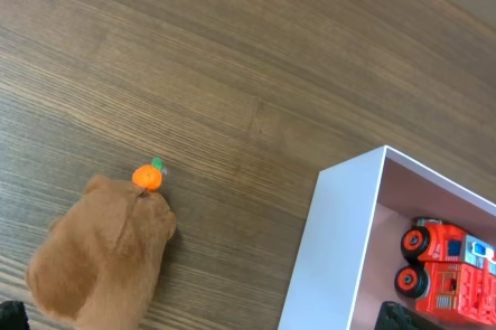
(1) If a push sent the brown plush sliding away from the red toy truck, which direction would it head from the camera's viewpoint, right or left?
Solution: left
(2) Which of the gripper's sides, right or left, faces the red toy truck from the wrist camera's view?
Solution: right
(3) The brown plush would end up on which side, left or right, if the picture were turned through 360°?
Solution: left
